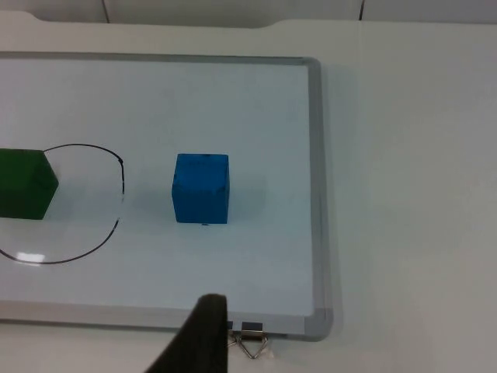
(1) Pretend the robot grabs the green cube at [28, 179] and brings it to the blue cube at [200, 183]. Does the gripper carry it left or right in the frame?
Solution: Right.
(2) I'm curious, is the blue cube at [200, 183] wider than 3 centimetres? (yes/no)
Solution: Yes.
